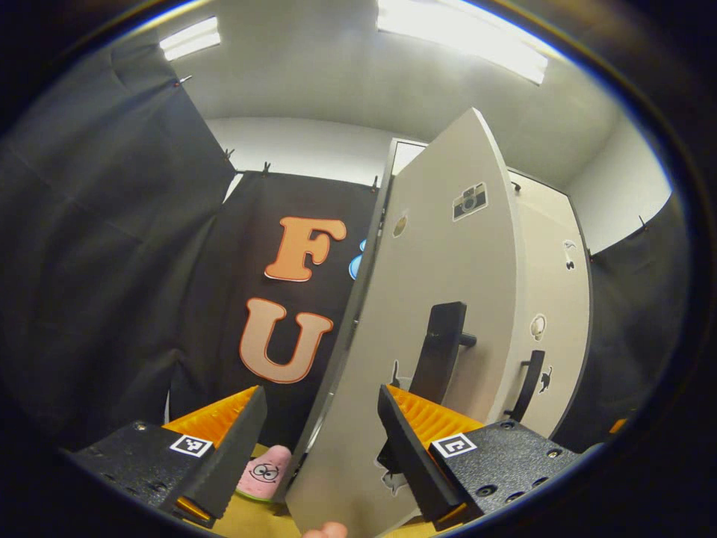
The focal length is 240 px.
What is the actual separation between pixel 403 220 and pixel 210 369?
859mm

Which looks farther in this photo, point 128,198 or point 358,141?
point 358,141

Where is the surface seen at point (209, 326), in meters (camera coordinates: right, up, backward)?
(-0.538, -0.240, -0.726)

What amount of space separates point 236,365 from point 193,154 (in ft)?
2.99

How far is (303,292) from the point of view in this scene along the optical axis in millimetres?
815

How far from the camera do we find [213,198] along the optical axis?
82.9cm

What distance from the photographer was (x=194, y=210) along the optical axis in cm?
71.4

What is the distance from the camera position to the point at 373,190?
38.38 inches

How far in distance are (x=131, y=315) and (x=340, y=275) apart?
2.372 ft

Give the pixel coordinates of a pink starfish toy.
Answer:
[265, 473]

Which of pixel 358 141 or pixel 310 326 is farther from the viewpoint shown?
pixel 358 141

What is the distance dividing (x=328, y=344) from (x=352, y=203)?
62.9 centimetres

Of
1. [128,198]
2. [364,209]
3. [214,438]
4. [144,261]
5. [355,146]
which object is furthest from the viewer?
[355,146]

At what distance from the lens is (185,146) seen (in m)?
0.56

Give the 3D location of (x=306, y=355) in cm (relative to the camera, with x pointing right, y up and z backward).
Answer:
(-17.0, -33.4, -74.8)

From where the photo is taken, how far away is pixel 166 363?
55.9 cm

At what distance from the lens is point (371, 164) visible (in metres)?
1.53

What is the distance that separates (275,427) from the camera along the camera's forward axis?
26.81 inches
